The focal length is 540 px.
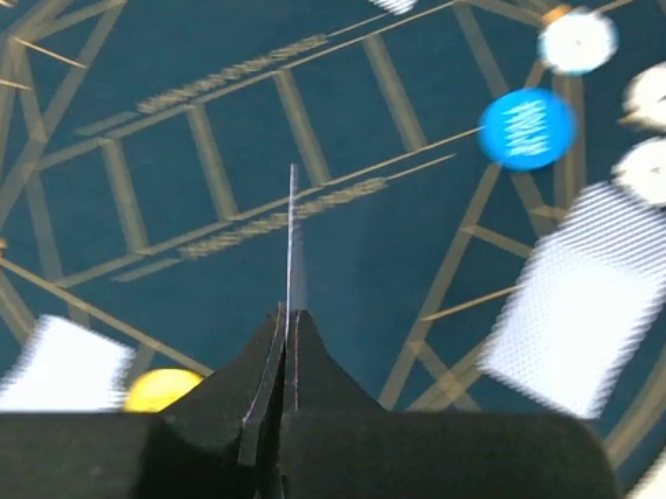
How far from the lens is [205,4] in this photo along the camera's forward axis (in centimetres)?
37.6

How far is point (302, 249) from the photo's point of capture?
0.332 metres

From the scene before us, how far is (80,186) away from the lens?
0.358 m

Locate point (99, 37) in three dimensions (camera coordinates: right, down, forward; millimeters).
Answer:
(-169, -153, 381)

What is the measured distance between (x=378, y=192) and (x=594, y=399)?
0.170 m

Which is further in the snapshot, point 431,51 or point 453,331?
point 431,51

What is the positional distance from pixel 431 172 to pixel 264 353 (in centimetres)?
24.7

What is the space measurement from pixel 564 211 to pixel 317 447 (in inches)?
12.60

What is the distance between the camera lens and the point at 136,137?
1.186ft

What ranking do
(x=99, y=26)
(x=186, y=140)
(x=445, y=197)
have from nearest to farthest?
(x=445, y=197)
(x=186, y=140)
(x=99, y=26)

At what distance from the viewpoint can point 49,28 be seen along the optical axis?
0.388 m

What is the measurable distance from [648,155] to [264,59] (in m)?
0.247

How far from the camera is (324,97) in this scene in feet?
1.154

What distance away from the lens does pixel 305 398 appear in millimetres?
85

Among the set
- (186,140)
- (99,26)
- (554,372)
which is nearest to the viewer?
(554,372)

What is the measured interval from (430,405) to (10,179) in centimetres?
31.8

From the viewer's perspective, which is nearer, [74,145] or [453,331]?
[453,331]

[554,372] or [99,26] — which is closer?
[554,372]

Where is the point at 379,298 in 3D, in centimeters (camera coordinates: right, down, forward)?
(2.8, 2.9, 32.1)

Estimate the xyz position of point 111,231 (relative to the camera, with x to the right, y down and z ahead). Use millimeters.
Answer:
(-146, -12, 349)

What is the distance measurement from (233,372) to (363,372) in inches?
8.83

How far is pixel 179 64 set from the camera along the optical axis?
1.211 feet

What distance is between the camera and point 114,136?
0.364 m
